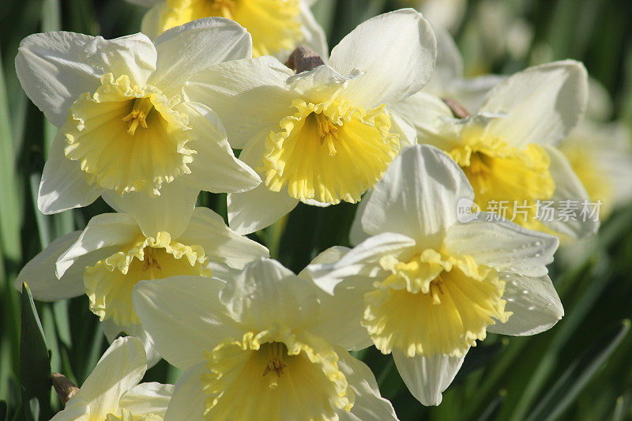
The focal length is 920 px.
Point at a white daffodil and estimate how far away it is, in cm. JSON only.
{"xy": [258, 348], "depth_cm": 28.5}
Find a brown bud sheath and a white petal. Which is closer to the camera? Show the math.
Brown bud sheath: at (303, 60), depth: about 31.0 cm
White petal: at (503, 246), depth: about 27.8 cm
Comparison: 27.8 < 31.0
Closer to the camera: white petal
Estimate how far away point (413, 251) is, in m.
0.29
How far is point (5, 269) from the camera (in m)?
0.35
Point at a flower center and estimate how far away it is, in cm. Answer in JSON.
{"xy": [274, 378], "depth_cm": 29.2}
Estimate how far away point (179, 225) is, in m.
0.30
